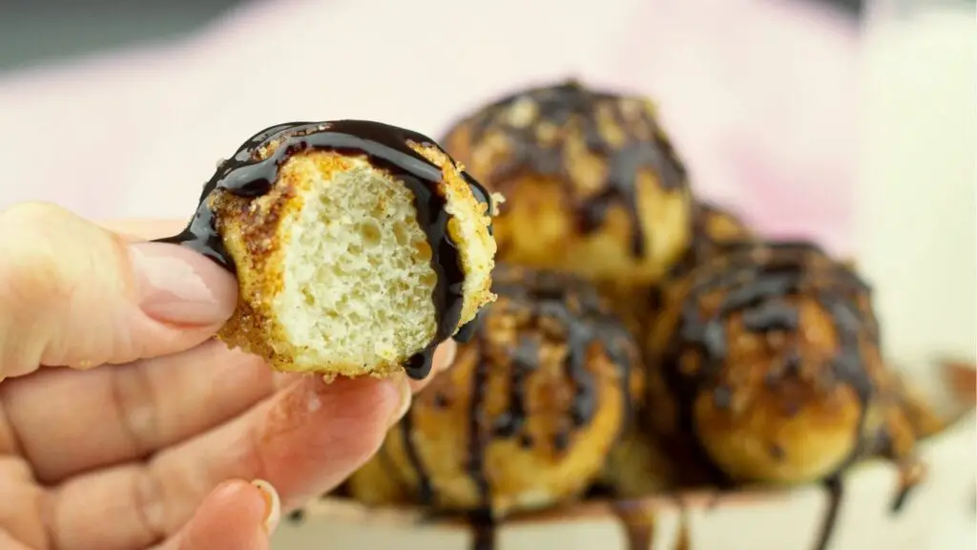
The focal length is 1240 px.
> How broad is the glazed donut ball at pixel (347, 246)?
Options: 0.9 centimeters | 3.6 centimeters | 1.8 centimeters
3.6 centimeters
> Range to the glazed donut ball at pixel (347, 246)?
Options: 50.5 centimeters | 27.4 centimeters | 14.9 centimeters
14.9 centimeters
